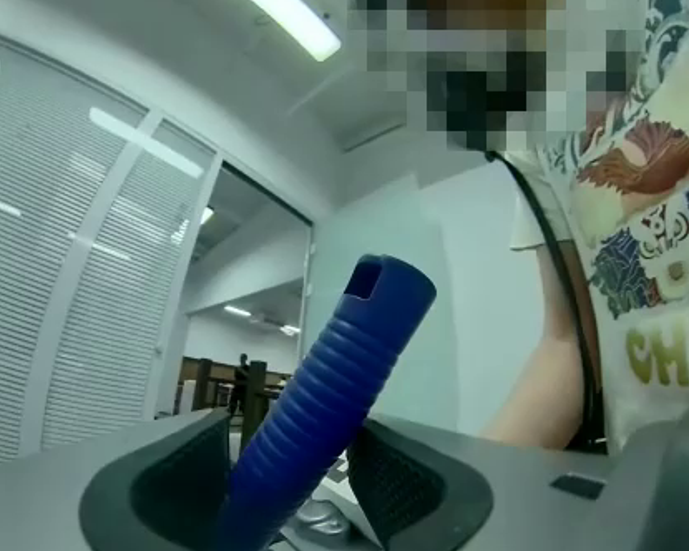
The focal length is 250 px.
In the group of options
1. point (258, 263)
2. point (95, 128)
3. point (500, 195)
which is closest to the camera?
point (95, 128)

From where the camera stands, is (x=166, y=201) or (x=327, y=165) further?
(x=327, y=165)

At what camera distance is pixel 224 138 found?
4.745 ft

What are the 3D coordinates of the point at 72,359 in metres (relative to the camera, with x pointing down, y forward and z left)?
(0.325, 0.577, 1.020)

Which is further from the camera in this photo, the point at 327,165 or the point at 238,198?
the point at 238,198

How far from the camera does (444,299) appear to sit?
148.2cm

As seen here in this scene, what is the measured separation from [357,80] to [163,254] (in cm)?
250.1

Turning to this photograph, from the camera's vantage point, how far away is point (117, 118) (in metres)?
0.859

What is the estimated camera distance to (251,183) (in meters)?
1.619

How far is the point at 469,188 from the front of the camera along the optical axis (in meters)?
1.715

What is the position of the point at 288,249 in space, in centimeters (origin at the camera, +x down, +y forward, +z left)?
(-32.6, 305.4, 69.2)

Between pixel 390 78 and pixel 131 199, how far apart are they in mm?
2584

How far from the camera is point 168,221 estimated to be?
41.34 inches

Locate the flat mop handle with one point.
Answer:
(329, 377)

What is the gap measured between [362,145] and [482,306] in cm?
223.5

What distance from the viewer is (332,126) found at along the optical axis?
8.997 ft

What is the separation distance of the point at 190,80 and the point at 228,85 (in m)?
0.354

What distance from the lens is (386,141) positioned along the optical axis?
8.471ft
